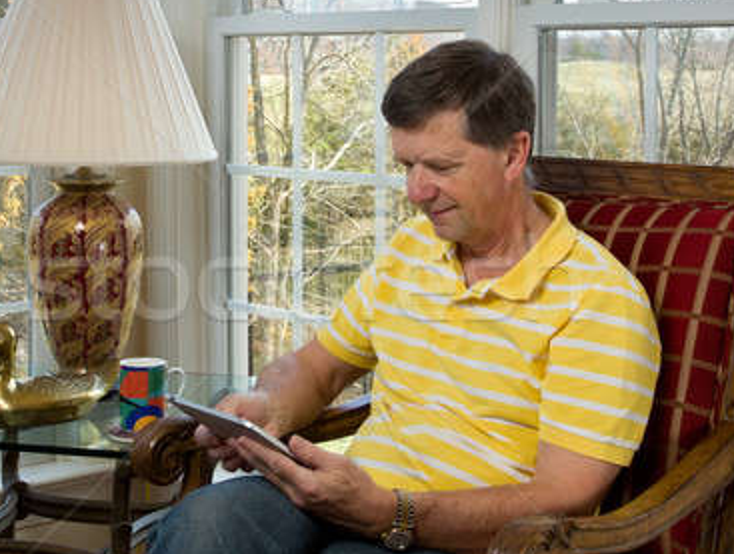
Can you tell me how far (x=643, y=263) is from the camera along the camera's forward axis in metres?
2.13

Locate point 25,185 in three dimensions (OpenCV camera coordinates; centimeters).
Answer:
(-86, -23, 334)

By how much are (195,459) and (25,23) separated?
976 mm

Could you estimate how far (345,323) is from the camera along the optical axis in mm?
2260

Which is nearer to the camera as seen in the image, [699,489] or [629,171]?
[699,489]

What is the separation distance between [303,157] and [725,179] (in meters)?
1.24

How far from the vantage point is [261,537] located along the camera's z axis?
1755 mm

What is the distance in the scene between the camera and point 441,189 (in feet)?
6.48

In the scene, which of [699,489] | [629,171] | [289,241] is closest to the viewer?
[699,489]

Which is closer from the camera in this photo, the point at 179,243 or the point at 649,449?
the point at 649,449

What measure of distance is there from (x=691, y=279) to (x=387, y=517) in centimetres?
64

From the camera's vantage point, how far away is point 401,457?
203 cm

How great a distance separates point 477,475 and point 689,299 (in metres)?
0.44

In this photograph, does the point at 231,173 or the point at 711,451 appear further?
the point at 231,173

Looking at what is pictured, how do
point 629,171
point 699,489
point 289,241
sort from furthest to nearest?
point 289,241
point 629,171
point 699,489

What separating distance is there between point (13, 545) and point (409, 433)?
1.07 m

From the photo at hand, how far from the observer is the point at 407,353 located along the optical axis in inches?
82.7

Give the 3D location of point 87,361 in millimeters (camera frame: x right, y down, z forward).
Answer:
(-578, 173, 2741)

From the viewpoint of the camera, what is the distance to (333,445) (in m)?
3.13

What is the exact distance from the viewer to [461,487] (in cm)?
195

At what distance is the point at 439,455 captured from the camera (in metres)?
1.99

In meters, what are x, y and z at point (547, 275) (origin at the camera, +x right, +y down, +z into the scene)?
(0.26, 0.00, 1.97)

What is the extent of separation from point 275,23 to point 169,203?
53 cm
